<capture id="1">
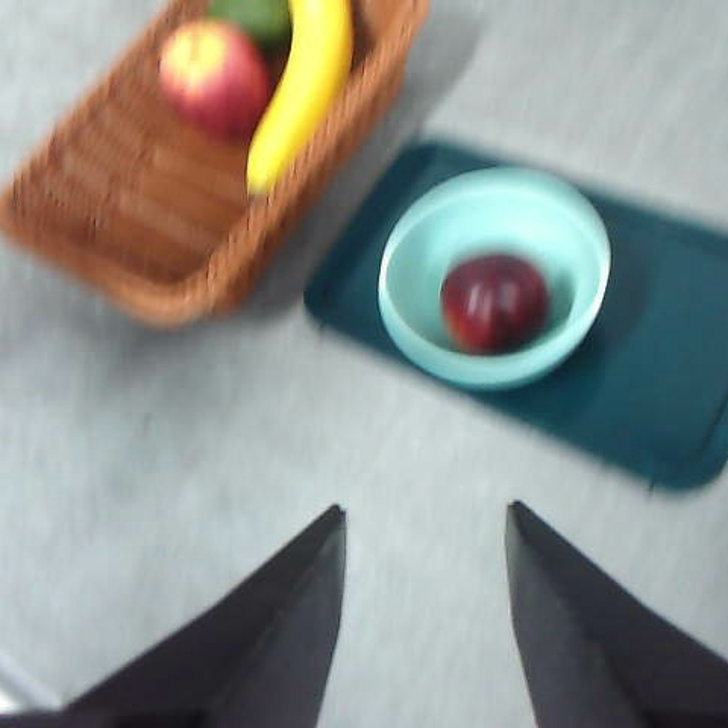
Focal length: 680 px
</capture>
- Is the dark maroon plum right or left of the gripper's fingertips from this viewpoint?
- Right
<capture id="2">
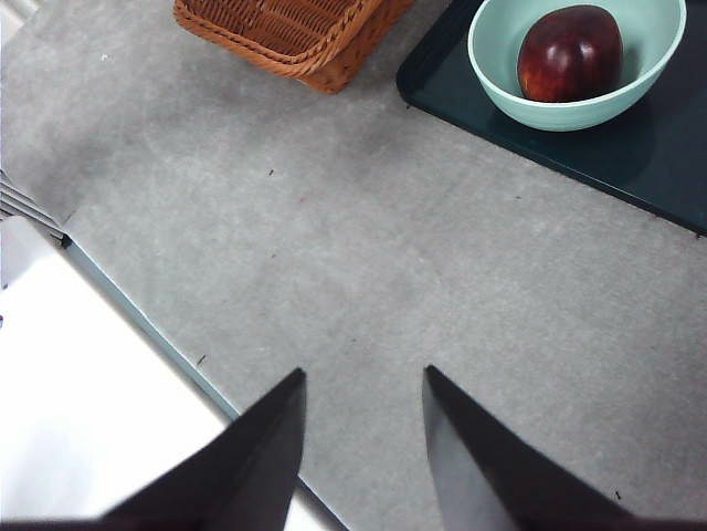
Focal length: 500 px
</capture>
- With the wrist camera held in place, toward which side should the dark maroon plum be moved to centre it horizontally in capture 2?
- Left
